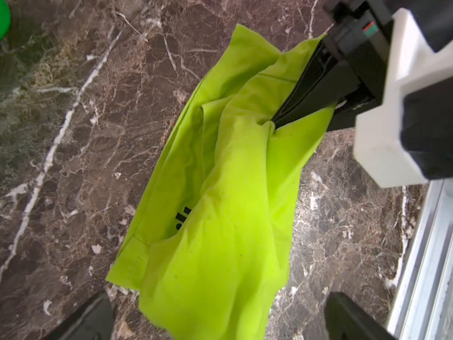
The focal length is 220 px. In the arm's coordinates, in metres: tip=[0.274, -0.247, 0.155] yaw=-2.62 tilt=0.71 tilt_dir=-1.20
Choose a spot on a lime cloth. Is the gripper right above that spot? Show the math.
Lime cloth: at (208, 273)
Going straight down, the gripper lands at: (215, 287)
Offset right in the image ≈ -0.004 m
Offset up in the image ≈ 0.007 m
Image right, in the arm's axes = (cos(yaw), sin(yaw)) = (cos(-2.62), sin(-2.62)) = (-0.867, -0.498)
Image up, in the arm's axes = (-sin(yaw), cos(yaw)) = (0.498, -0.867)
Move = offset right · image right + offset up · image up = -0.004 · (-0.867, -0.498) + 0.007 · (0.498, -0.867) = (0.007, -0.004) m
Goal = tip + move = (0.274, -0.247) + (0.007, -0.004) = (0.281, -0.251) m
Length of the move = √(0.007² + (-0.004)²) = 0.008 m
Lined up (within 0.02 m)? 0.008 < 0.02, so yes
